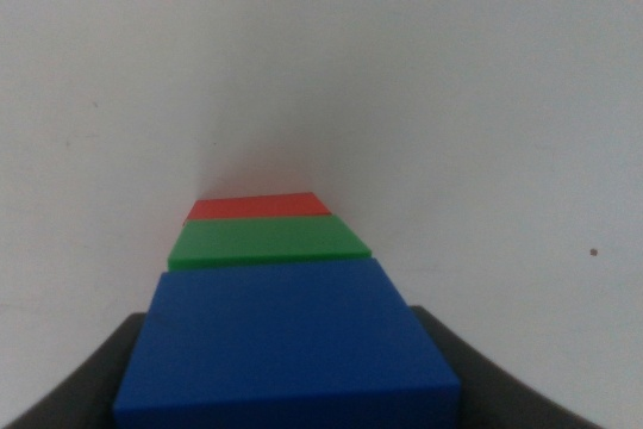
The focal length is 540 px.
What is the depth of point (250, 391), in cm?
9.0
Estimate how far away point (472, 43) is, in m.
0.230
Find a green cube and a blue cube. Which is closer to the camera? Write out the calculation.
Green cube: pixel (257, 240), depth ≈ 16.9 cm
Blue cube: pixel (286, 344), depth ≈ 10.5 cm
Compare the depths: 10.5 < 16.9
Answer: blue cube
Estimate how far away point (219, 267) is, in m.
0.150
